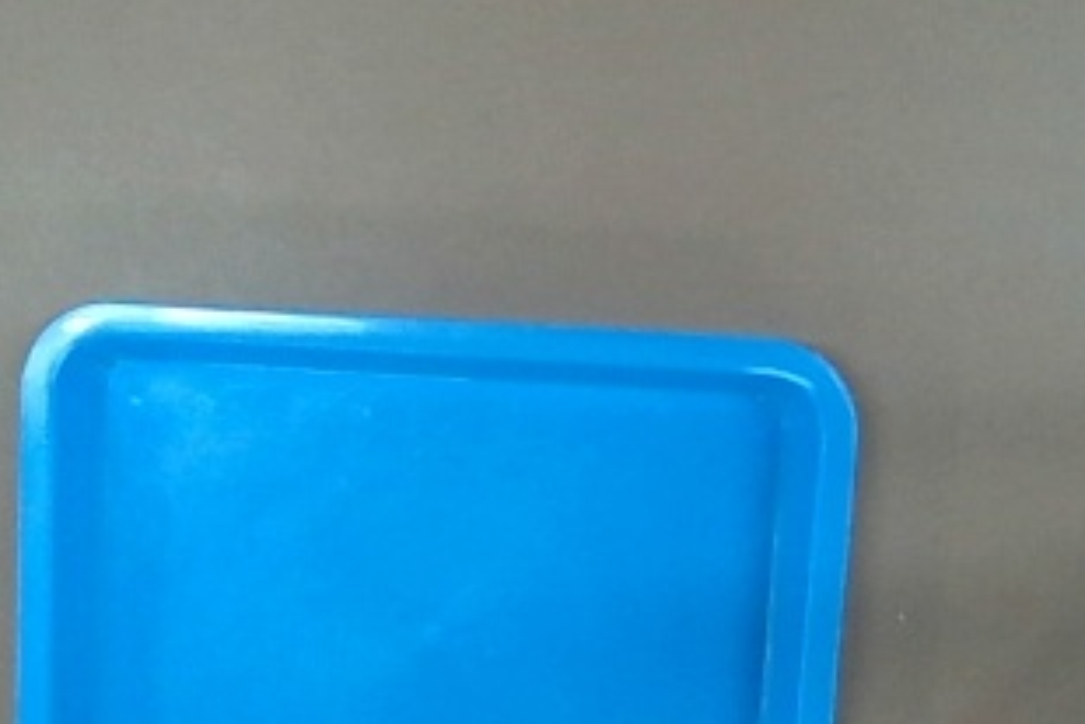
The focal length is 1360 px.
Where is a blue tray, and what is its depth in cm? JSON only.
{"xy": [432, 627], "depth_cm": 57.7}
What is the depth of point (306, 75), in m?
0.558
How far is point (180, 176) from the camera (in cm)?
56.3
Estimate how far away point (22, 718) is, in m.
0.562
